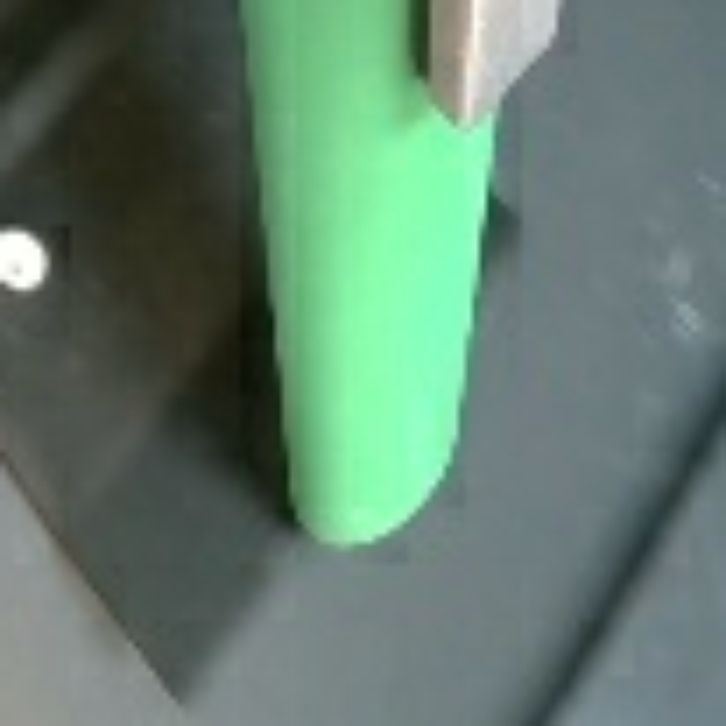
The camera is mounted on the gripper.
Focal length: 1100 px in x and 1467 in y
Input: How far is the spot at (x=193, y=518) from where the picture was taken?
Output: 0.254 m
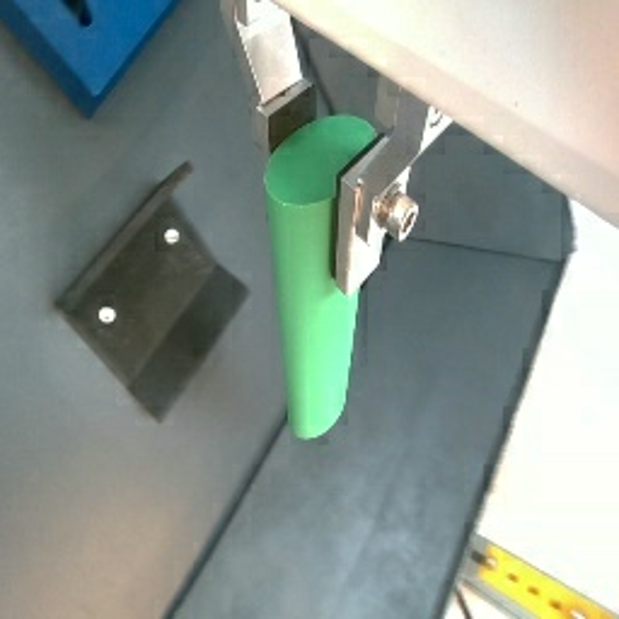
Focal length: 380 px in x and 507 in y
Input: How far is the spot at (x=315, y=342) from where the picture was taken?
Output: 0.163 m
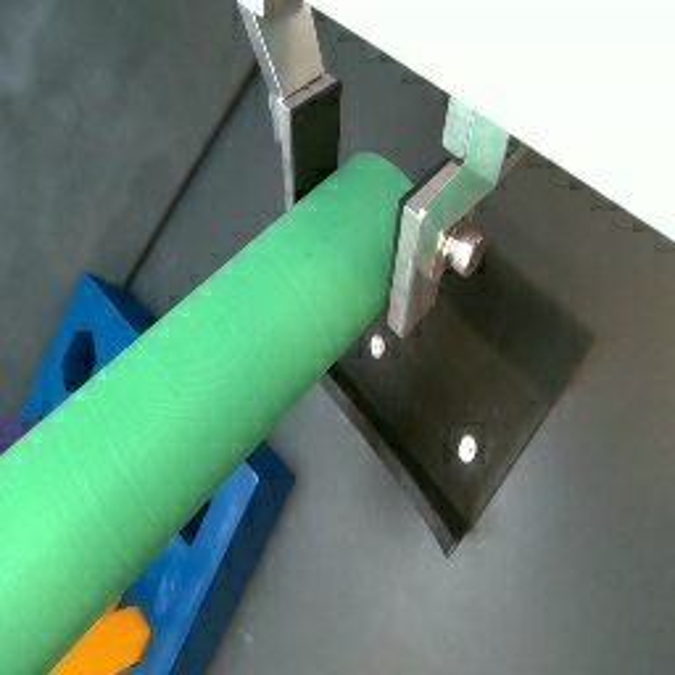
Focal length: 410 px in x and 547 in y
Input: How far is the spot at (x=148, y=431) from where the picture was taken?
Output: 0.111 m
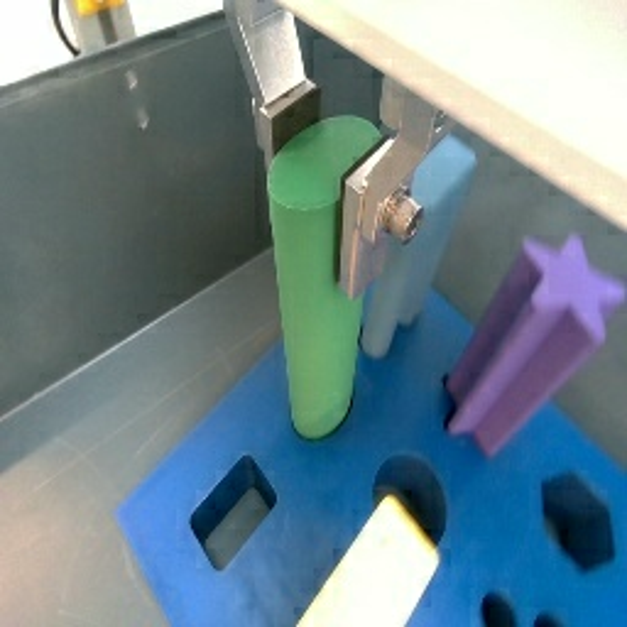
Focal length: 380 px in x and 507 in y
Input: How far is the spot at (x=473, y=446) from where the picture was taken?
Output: 0.236 m
